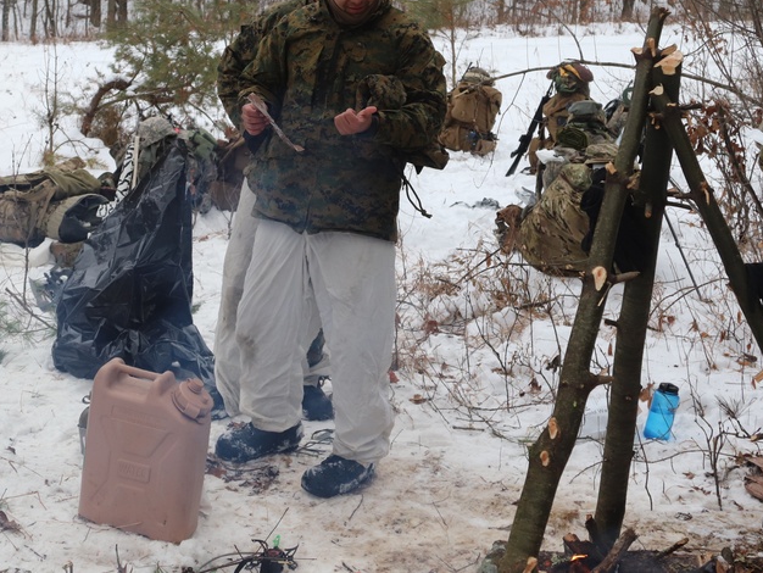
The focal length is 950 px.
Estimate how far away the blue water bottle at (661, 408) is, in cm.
397.9
